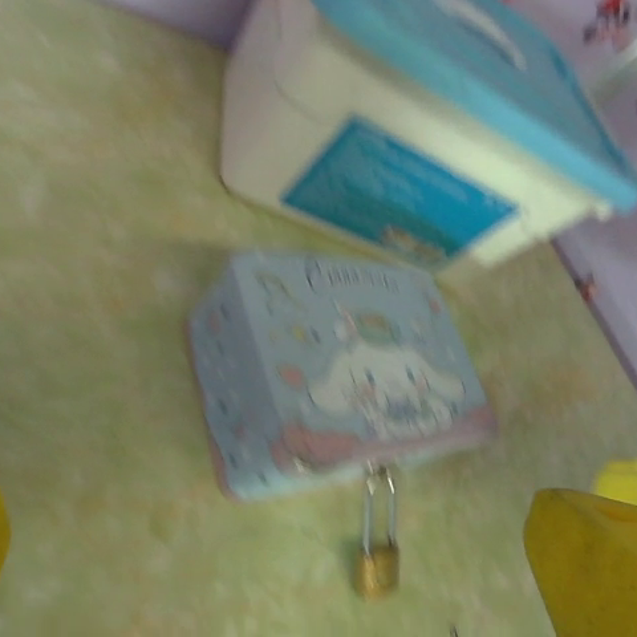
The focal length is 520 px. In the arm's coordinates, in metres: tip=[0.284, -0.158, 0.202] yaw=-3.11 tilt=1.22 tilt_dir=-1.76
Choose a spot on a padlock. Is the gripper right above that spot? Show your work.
Padlock: at (378, 564)
Going straight down, the gripper lands at: (42, 609)
Gap right in the image: about 0.178 m
Gap up in the image: about 0.037 m
Image right, in the arm's axes = (cos(yaw), sin(yaw)) = (cos(-3.11), sin(-3.11)) = (-1.000, -0.032)
Image up, in the arm's axes = (-sin(yaw), cos(yaw)) = (0.032, -1.000)
Move = gap right * image right + gap up * image up = 0.178 * (-1.000, -0.032) + 0.037 * (0.032, -1.000) = (-0.177, -0.043) m
Goal = tip + move = (0.284, -0.158) + (-0.177, -0.043) = (0.107, -0.201) m
Length of the move = sqrt((-0.177)^2 + (-0.043)^2) = 0.182 m
Lined up (within 0.02 m)? 0.182 >= 0.02, so no
